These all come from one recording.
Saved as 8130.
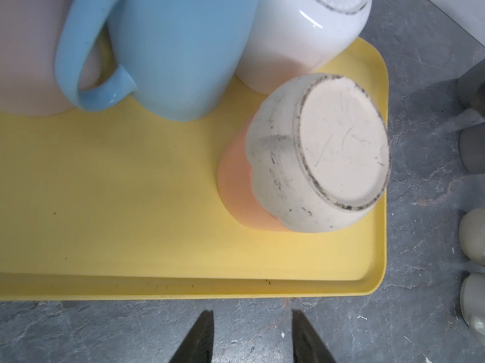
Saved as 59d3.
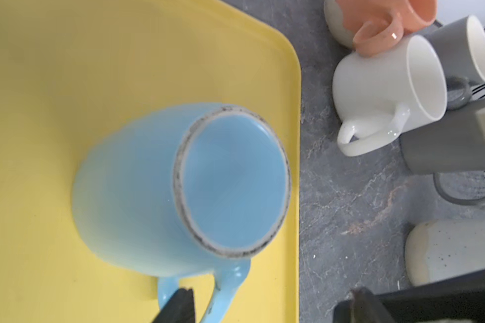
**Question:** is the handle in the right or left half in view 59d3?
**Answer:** right

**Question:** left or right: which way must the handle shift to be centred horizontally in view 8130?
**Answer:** right

